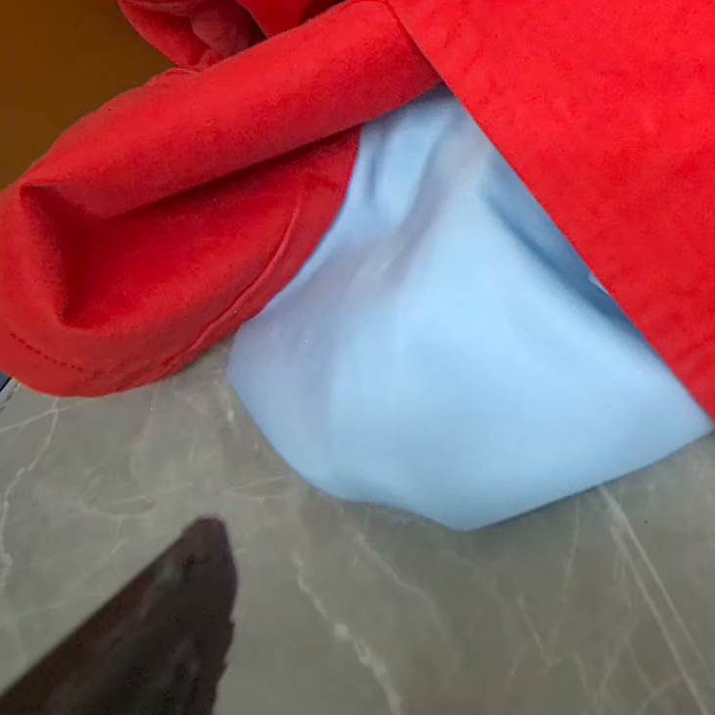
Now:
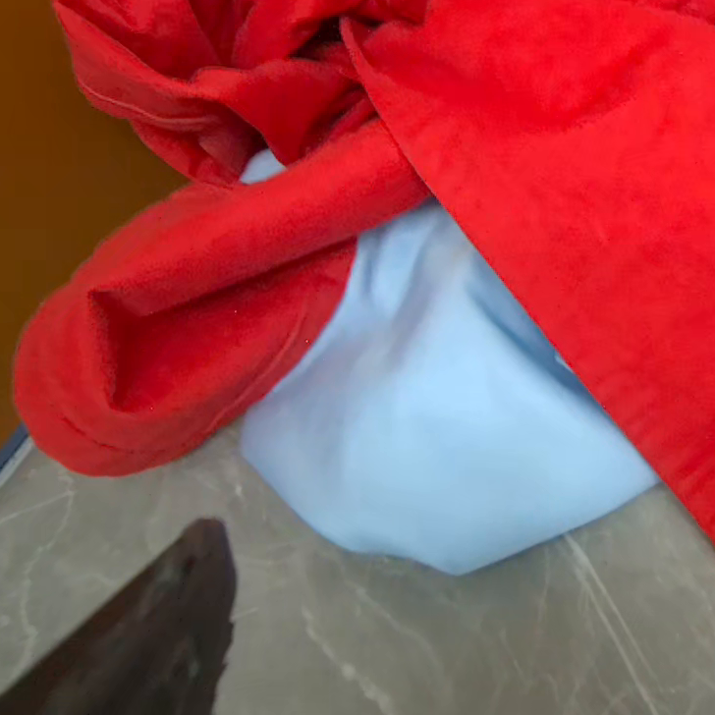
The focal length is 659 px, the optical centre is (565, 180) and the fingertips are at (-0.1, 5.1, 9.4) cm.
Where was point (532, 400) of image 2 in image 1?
[561, 327]
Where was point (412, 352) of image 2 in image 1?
[417, 266]
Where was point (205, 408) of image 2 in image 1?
[183, 325]
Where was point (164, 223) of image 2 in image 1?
[118, 109]
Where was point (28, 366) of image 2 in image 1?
out of view
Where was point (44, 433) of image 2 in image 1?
out of view
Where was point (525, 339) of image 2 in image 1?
[553, 253]
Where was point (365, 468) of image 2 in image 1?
[360, 403]
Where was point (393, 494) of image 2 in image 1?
[392, 434]
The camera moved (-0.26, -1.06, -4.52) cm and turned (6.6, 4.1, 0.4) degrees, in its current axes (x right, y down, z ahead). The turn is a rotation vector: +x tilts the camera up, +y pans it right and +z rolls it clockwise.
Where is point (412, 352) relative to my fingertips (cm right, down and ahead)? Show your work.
Match in image 1: (417, 266)
Lens distortion: small
Without the rotation = (417, 266) rotated by (-6.6, -4.1, -0.4) degrees = (363, 348)
Parallax in x = 363 - 412 = -49 px
Pixels from centre = 363 - 565 = -202 px
Depth = (focal length · move right - pixels from centre · move ahead) / parallax = (659 · (-0.26) - (-202) · (-4.52)) / (-49) = (-171.34 - 913.04) / (-49) = -1084.38 / (-49) = 22.1 cm
Right of the camera ≈ -5.1 cm
Down from the camera ≈ 5.4 cm
Offset = (right, down, depth) - fingertips = (-5.1, 5.4, 22.1) - (-0.1, 5.1, 9.4) = (-5.0, 0.3, 12.7) cm
Between the fingers? no
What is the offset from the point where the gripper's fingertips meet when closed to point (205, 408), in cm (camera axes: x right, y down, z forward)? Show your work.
Match in image 1: (183, 325)
Lens distortion: small
Without the rotation = (183, 325) rotated by (-6.6, -4.1, -0.4) degrees = (104, 419)
Parallax in x = 104 - 205 = -101 px
Pixels from centre = 104 - 565 = -461 px
Depth = (focal length · move right - pixels from centre · move ahead) / parallax = (659 · (-0.26) - (-461) · (-4.52)) / (-101) = (-171.34 - 2083.72) / (-101) = -2255.06 / (-101) = 22.3 cm
Right of the camera ≈ -12.2 cm
Down from the camera ≈ 7.2 cm
Offset = (right, down, depth) - fingertips = (-12.2, 7.2, 22.3) - (-0.1, 5.1, 9.4) = (-12.1, 2.1, 12.9) cm
Between the fingers? no
